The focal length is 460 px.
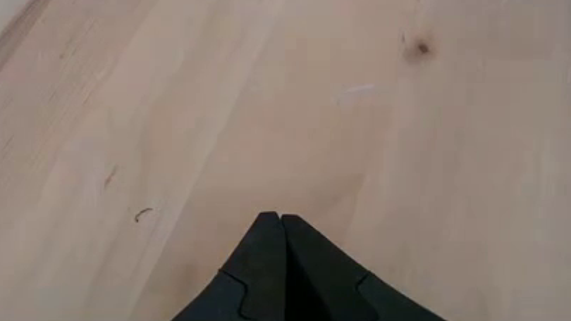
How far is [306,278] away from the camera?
0.08m

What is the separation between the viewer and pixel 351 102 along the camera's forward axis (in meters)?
0.13

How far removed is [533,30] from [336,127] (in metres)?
0.07

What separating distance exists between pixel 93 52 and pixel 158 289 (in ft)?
0.28

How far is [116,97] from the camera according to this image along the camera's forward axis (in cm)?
13.5

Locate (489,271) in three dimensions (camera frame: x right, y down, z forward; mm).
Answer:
(48, 26, 112)

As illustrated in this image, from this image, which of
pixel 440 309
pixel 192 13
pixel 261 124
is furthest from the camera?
pixel 192 13

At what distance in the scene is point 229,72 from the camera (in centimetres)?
13.9

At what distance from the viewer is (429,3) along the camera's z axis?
15.4 cm

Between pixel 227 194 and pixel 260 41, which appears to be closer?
pixel 227 194

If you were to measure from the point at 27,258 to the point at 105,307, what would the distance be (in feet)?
0.08

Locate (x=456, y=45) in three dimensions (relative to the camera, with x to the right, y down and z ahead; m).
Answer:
(0.051, -0.035, 0.142)

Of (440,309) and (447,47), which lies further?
(447,47)

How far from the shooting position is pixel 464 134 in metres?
0.13

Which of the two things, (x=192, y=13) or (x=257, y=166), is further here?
(x=192, y=13)

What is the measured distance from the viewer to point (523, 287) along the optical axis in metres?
0.11

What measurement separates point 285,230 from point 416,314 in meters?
0.04

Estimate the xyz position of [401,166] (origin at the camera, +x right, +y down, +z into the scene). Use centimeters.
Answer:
(3.0, 0.2, 12.4)

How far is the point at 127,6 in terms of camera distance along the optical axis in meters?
0.16

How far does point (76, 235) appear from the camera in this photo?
115 mm

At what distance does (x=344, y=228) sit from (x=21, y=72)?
0.373 feet

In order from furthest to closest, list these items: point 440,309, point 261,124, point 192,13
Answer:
point 192,13, point 261,124, point 440,309

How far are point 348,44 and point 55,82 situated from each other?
0.09 meters
